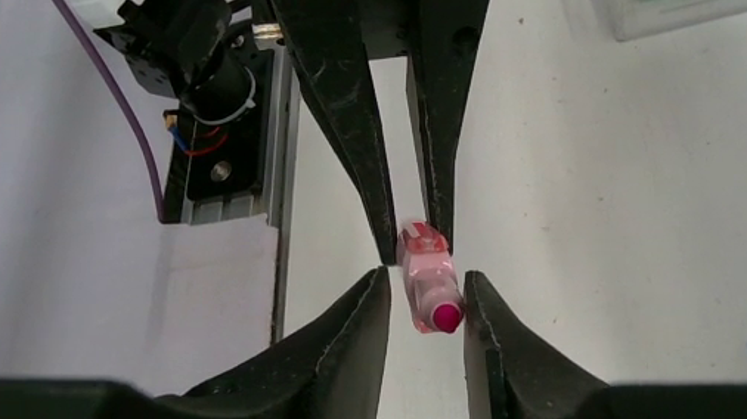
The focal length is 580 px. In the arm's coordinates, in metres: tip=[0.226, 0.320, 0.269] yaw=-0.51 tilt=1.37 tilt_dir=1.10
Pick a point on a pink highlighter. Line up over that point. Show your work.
Pink highlighter: at (436, 298)
Spot straight below the gripper: (427, 283)
Gap right in the picture ≈ 0.003 m
Gap up in the picture ≈ -0.005 m
Picture right, in the arm's axes = (cos(yaw), sin(yaw)) = (cos(-0.51), sin(-0.51)) = (0.873, -0.488)
Picture up, in the arm's axes = (-sin(yaw), cos(yaw)) = (0.488, 0.873)
Move = gap right · picture right + gap up · picture up = 0.003 · (0.873, -0.488) + (-0.005) · (0.488, 0.873) = (0.000, -0.006) m
Goal = tip + move = (0.226, 0.320) + (0.000, -0.006) = (0.226, 0.314) m
Distance to move = √(0.000² + (-0.006)²) = 0.006 m
Lined up before the move (within 0.02 m)? 0.006 < 0.02, so yes
